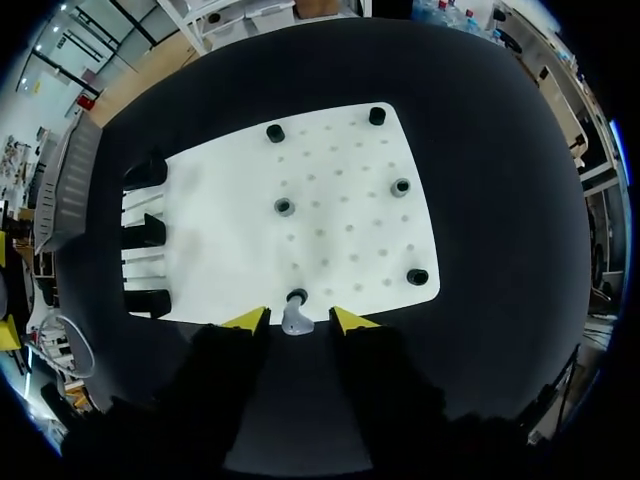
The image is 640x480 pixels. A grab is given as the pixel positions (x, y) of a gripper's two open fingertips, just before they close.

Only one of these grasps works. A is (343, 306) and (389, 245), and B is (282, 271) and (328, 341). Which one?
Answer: B

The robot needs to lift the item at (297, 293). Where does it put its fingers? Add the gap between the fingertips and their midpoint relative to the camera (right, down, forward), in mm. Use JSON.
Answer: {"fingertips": [[274, 318], [325, 296]], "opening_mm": 37, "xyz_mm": [-5, 48, 129]}

